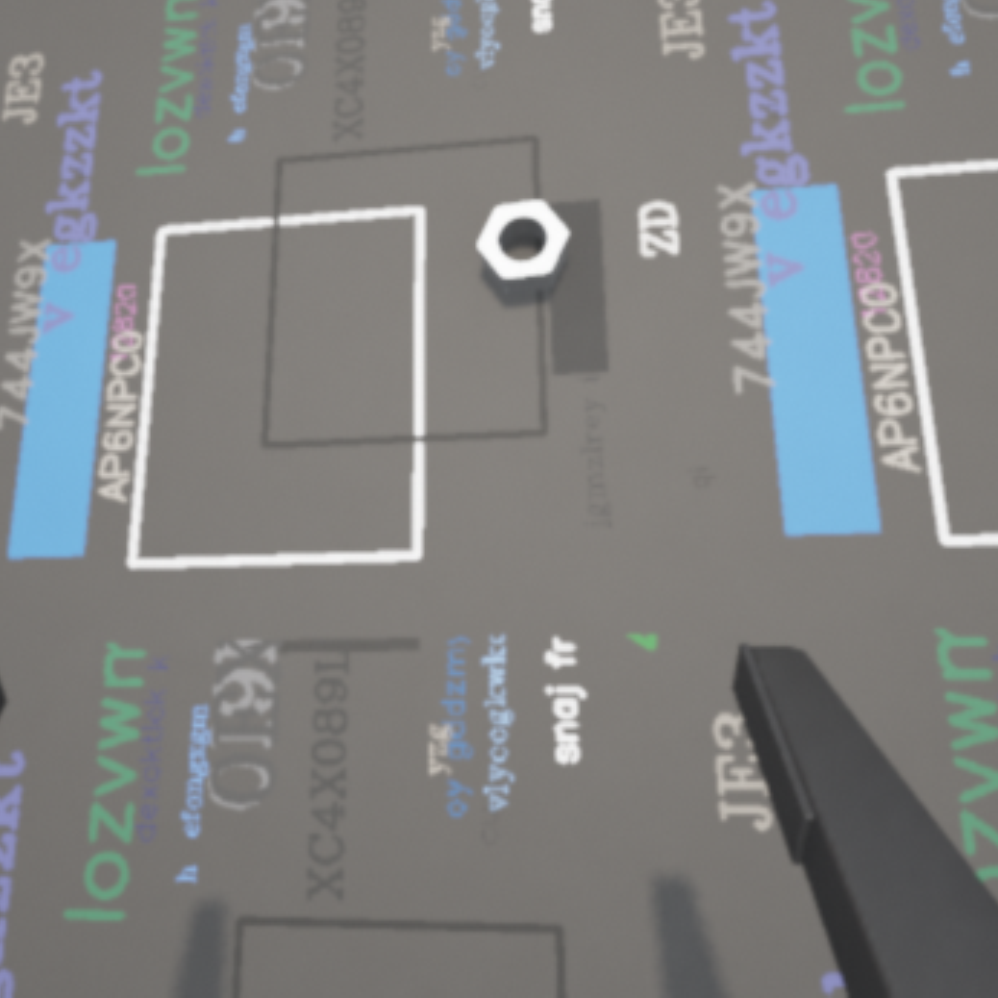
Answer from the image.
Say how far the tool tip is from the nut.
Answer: About 12.8cm from the nut.
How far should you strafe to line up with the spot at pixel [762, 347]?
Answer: Looks like 7.1cm right.
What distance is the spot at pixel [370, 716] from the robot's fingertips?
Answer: The fingertips are 9.1cm from the spot at pixel [370, 716].
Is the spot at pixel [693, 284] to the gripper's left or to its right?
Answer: The spot at pixel [693, 284]? right.
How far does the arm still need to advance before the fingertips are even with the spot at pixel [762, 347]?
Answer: Something like 10.2cm.
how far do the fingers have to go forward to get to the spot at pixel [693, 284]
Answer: Something like 11.4cm.
